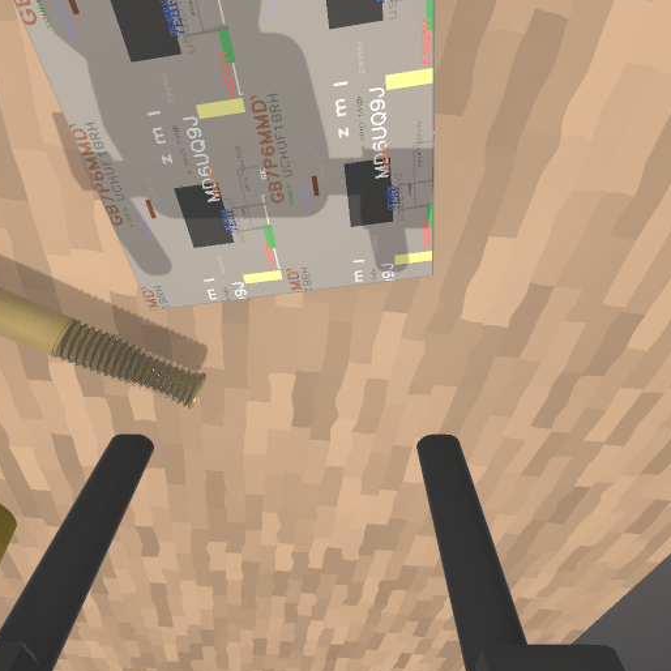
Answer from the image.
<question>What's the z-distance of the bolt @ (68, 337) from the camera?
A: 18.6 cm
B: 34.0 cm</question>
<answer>A</answer>
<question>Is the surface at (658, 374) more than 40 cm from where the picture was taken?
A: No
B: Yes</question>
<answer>A</answer>
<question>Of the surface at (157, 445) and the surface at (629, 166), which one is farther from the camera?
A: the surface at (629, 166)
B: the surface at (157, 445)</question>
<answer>B</answer>
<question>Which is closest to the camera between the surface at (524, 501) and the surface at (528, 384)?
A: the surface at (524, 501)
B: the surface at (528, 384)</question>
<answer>B</answer>
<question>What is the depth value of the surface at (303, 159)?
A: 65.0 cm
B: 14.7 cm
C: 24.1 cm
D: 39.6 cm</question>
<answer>B</answer>
